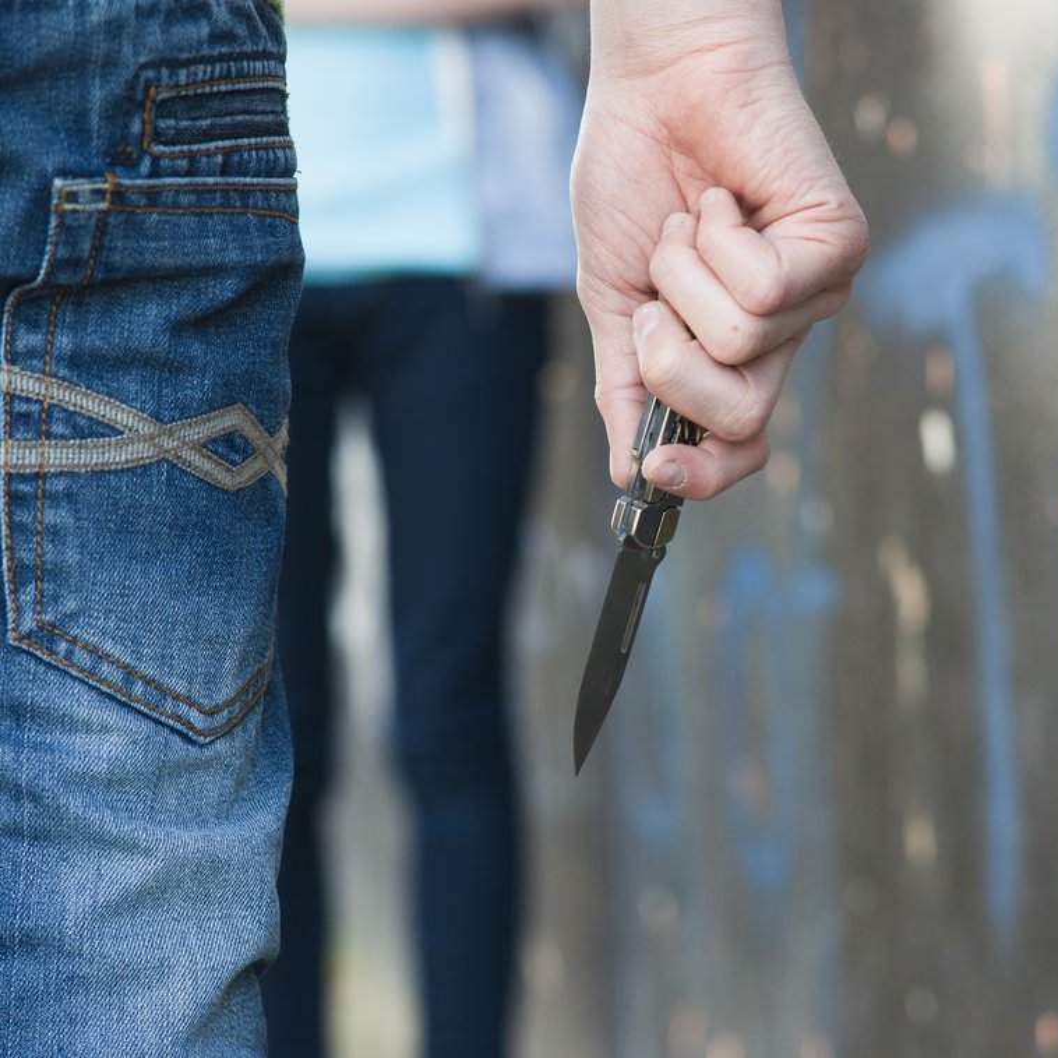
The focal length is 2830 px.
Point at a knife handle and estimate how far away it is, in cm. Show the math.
Pixel: (641, 496)
Edges: (638, 546), (667, 405)
Size in pixels = √((667 − 638)² + (546 − 405)²) = 144 px
Physical size ≈ 4.5 cm
Depth = focal length × physical size / size in pixels = 2830 × 4.5 / 144 = 88.4 cm
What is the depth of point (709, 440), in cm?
88.7
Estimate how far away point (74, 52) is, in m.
0.820
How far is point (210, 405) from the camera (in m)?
0.854
